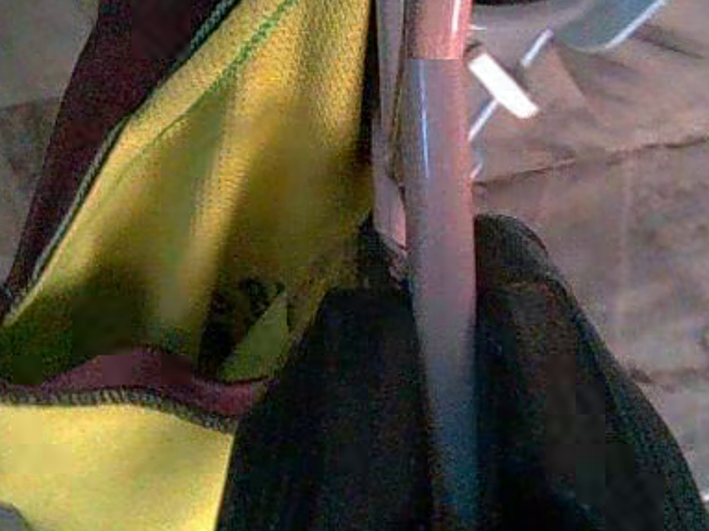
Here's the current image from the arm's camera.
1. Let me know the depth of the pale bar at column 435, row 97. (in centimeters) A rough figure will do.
approx. 7 centimetres
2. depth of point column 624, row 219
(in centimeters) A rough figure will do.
approx. 117 centimetres
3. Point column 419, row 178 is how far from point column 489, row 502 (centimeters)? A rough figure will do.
approx. 3 centimetres
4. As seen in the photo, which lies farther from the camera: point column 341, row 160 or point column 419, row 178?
point column 341, row 160
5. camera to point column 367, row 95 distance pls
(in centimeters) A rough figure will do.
approx. 10 centimetres
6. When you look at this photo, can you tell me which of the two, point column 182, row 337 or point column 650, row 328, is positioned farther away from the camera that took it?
point column 650, row 328
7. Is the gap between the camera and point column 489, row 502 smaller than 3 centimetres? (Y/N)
N
